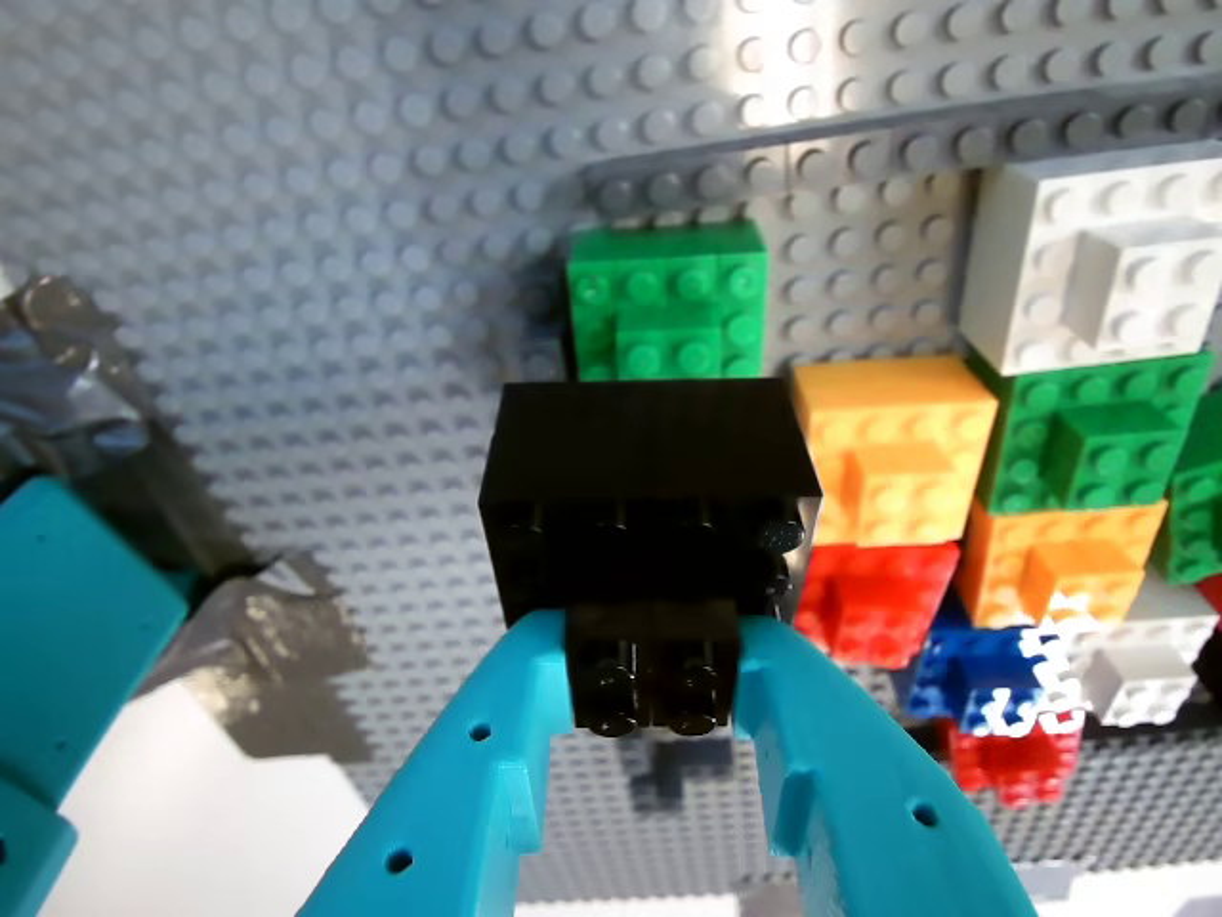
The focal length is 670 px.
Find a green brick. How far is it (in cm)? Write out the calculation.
Pixel: (1089, 438)
Endpoints: (1090, 367), (1090, 507)
Span in pixels = 507 - 367 = 140 px
Real span ≈ 2.2 cm
Depth = focal length · real span / span in pixels = 670 · 2.2 / 140 = 10.5 cm
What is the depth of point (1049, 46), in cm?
9.6
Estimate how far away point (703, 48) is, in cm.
9.6
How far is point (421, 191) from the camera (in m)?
0.11
